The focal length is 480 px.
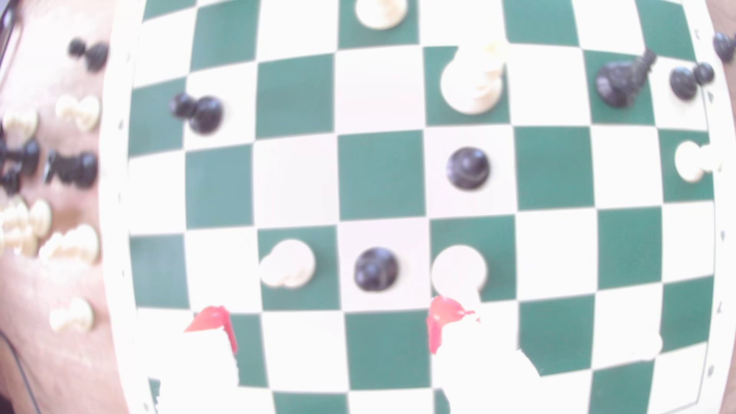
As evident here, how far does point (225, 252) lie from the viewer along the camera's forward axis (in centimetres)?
20.4

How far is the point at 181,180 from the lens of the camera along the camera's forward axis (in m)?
0.206

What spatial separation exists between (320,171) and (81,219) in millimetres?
146

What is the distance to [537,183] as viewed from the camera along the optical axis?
0.632ft

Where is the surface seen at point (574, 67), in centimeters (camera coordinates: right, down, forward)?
(8.6, -6.8, 19.1)

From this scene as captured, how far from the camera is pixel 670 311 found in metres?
0.186

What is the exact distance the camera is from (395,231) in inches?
7.78

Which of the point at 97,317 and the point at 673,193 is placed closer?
the point at 673,193

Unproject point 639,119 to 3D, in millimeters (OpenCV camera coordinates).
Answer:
(119, -46, 188)

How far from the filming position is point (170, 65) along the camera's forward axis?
0.677 ft

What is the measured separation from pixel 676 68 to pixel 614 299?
0.389 ft

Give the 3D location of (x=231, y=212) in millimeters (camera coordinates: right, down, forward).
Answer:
(-70, -2, 204)

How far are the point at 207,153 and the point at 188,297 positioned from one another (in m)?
0.069

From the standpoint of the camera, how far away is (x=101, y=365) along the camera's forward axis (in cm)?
21.6

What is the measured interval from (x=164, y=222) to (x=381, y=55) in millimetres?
129

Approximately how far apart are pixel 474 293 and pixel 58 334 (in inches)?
9.93

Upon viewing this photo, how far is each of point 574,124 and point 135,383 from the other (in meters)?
0.259

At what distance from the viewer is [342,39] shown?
199 mm

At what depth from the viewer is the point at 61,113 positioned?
0.185 meters
